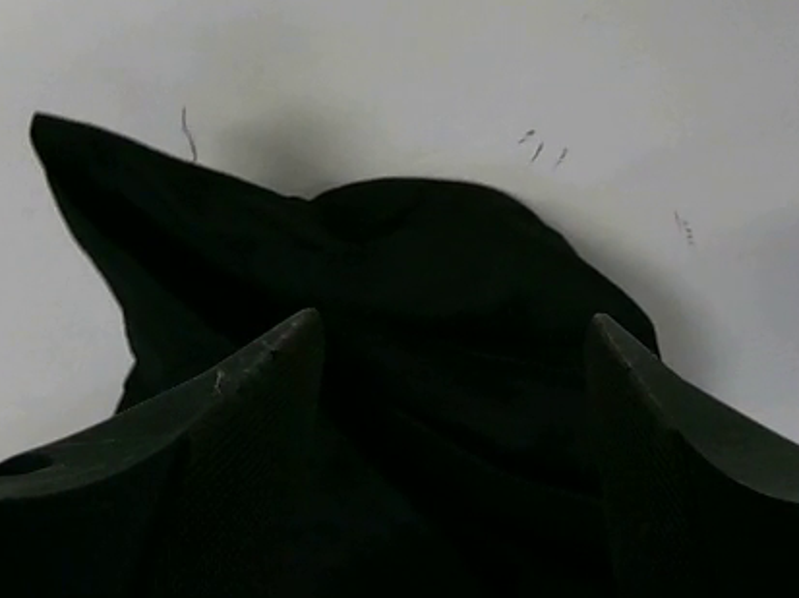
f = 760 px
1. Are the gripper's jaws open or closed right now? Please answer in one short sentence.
The gripper is open, with a wide gap between its two fingers.
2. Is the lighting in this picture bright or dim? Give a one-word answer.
Dim
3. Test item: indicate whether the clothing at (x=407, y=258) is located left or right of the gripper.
Left
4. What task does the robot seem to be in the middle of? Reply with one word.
Grasping
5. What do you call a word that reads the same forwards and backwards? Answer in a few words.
A palindrome
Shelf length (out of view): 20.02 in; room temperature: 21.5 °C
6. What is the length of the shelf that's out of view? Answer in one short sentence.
The shelf is 20.02 in long.
